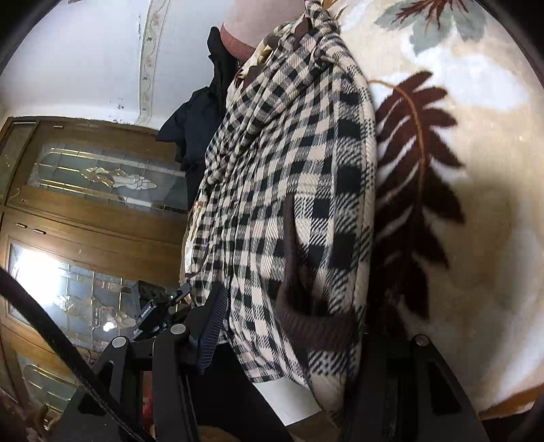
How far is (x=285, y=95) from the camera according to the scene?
237mm

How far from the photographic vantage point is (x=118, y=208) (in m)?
1.12

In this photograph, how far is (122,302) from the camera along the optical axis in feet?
3.51

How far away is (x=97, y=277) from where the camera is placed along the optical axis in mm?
1004

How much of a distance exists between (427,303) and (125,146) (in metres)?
1.70

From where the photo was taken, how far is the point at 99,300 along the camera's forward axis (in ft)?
3.24

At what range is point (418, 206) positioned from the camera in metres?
0.08

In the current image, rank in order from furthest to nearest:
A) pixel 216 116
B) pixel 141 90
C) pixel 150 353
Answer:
pixel 141 90 > pixel 216 116 > pixel 150 353

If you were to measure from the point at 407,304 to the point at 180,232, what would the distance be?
4.513 feet

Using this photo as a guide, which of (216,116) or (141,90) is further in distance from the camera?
(141,90)

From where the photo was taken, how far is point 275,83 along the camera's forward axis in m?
0.24

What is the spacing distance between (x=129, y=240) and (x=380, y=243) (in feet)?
4.61

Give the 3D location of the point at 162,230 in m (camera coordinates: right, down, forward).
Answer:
(-0.694, -0.014, 1.245)

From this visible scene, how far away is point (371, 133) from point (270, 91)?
0.22 metres

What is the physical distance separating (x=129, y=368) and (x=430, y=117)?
17.3 centimetres

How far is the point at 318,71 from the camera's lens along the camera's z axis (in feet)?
0.59

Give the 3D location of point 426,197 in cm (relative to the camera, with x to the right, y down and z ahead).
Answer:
(7.0, -1.6, 7.3)

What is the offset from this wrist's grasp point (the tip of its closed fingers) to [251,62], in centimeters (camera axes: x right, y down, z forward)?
(-5.5, -57.3, 36.8)

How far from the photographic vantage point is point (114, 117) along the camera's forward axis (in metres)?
1.11

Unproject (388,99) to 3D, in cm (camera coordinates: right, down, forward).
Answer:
(7.7, -8.5, 9.7)

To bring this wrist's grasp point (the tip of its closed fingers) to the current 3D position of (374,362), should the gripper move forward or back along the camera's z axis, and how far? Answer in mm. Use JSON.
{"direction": "back", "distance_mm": 76}

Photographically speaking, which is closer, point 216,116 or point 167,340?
point 167,340

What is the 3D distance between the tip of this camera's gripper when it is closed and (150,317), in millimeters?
347

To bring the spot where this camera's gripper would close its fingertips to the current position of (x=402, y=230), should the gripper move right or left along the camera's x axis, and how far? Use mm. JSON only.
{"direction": "right", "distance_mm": 61}

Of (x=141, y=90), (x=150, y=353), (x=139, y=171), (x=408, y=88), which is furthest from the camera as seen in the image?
(x=139, y=171)

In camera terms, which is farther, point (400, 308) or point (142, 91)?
point (142, 91)

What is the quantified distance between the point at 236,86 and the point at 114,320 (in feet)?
4.81
